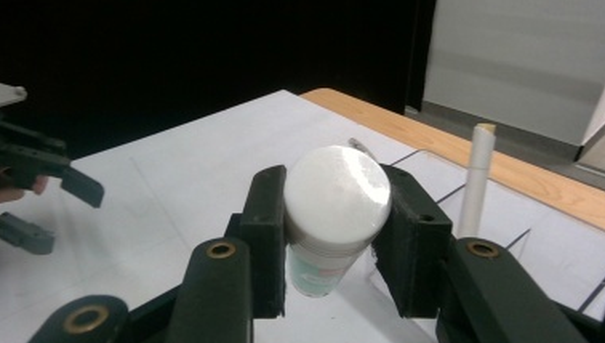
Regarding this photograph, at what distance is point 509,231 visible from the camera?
319 mm

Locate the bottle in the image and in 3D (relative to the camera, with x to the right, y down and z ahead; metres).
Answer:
[333, 194], at (0.008, 0.006, 0.088)

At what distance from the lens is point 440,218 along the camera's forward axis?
7.5cm

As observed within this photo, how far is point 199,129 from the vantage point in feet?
1.79

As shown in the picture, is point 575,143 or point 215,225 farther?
point 575,143

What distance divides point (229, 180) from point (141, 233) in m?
0.12

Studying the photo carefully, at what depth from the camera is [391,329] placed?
0.25 metres

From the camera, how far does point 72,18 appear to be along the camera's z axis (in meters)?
0.76

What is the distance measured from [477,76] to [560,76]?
342 millimetres

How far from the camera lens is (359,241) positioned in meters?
0.08

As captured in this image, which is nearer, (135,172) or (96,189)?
(96,189)

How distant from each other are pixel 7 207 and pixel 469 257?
0.52 meters

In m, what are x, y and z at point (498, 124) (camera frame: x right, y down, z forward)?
(0.932, -0.225, 1.660)

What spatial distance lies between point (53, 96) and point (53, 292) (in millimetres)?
659

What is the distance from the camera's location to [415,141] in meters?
0.51

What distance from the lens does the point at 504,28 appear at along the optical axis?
1481 mm

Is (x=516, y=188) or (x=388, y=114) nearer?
(x=516, y=188)

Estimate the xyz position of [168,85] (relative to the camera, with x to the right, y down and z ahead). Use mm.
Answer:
(-366, -235, 948)
